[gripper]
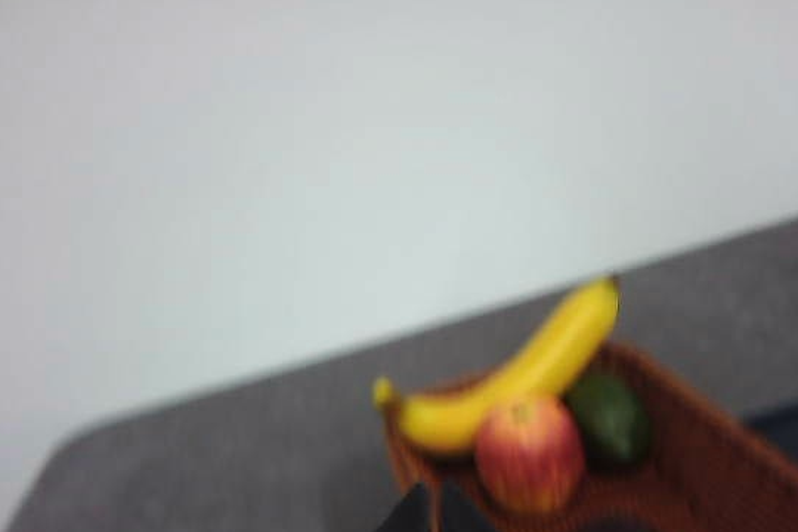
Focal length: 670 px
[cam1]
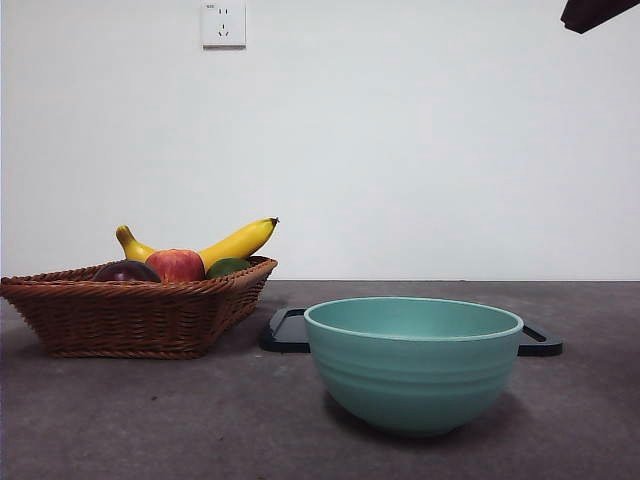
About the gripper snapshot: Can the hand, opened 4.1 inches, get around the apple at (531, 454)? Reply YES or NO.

YES

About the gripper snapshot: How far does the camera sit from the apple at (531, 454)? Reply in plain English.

15.4 inches from the camera.

